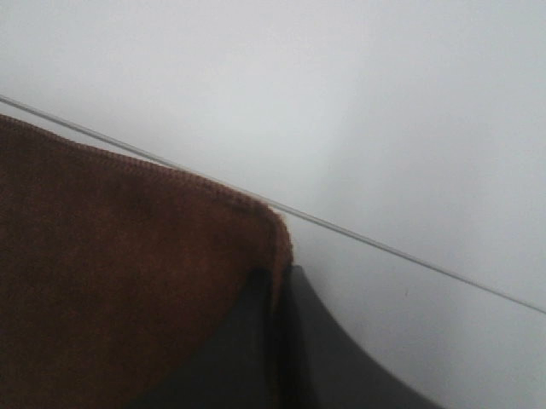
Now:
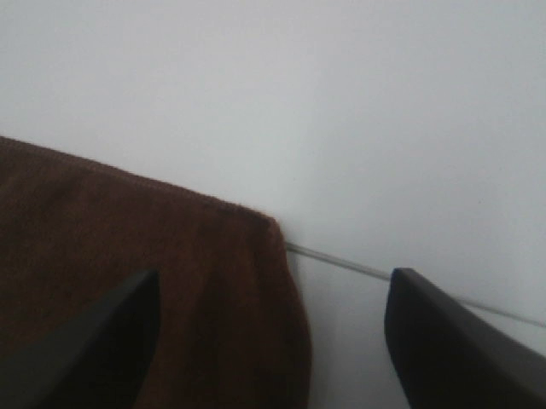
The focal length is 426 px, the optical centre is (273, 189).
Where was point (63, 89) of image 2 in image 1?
[148, 76]
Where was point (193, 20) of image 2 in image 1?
[252, 18]
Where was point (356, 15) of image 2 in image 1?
[392, 21]
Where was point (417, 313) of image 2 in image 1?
on the gripper
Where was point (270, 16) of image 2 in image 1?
[318, 17]
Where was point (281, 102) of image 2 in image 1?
[324, 99]
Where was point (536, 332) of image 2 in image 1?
[505, 296]
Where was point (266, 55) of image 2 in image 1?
[314, 55]
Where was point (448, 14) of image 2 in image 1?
[472, 25]
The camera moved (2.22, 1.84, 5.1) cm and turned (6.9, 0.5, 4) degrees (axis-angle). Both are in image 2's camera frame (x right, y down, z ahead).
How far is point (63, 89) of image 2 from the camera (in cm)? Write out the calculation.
Same point in image 1: (148, 76)
Lens distortion: small
With the camera's turn undone = (148, 76) rotated by (-6.9, -0.5, -4) degrees = (141, 138)
Parallax in x = 141 - 63 = 78 px
Pixels from centre = 141 - 273 = -132 px
Depth = (focal length * move right - pixels from centre * move ahead) / parallax = (426 * 2.22 - (-132) * 5.1) / 78 = (945.72 - (-673.2)) / 78 = 1618.92 / 78 = 20.8 cm
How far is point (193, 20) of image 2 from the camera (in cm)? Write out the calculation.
Same point in image 1: (252, 18)
Lens distortion: small
With the camera's turn undone = (252, 18) rotated by (-6.9, -0.5, -4) degrees = (239, 77)
Parallax in y = 77 - 20 = 57 px
Pixels from centre = 77 - 189 = -112 px
Depth = (focal length * move down - pixels from centre * move ahead) / parallax = (426 * 1.84 - (-112) * 5.1) / 57 = (783.84 - (-571.2)) / 57 = 1355.04 / 57 = 23.8 cm
